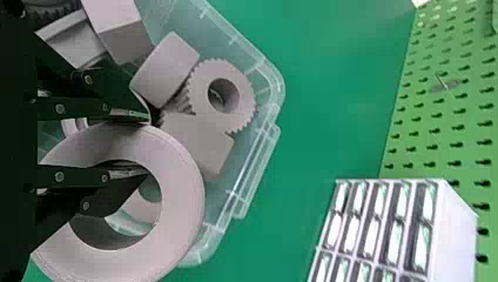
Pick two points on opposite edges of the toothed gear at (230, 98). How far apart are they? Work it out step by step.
Real span ≈ 10.3 cm
Endpoints: (188, 80), (255, 109)
Apparent span = √((255 − 188)² + (109 − 80)²) = 73 px
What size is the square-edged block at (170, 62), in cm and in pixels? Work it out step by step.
Real span ≈ 9.2 cm
Endpoints: (144, 97), (187, 42)
Apparent span = √((187 − 144)² + (97 − 42)²) = 70 px
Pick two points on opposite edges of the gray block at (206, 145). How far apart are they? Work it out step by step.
Real span ≈ 7.8 cm
Endpoints: (180, 114), (224, 165)
Apparent span = √((224 − 180)² + (165 − 114)²) = 67 px
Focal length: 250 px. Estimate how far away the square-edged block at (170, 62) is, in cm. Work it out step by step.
Depth = focal length × real span / apparent span = 250 × 9.2 / 70 = 32.9 cm
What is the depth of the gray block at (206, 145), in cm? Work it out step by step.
Depth = focal length × real span / apparent span = 250 × 7.8 / 67 = 29.1 cm
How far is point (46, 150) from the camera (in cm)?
31.6
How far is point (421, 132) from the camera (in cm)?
67.8
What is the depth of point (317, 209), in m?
0.566
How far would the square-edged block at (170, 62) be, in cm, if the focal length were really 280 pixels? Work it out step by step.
Depth = focal length × real span / apparent span = 280 × 9.2 / 70 = 36.8 cm
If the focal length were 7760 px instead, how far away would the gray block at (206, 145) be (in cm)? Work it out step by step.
Depth = focal length × real span / apparent span = 7760 × 7.8 / 67 = 903.4 cm
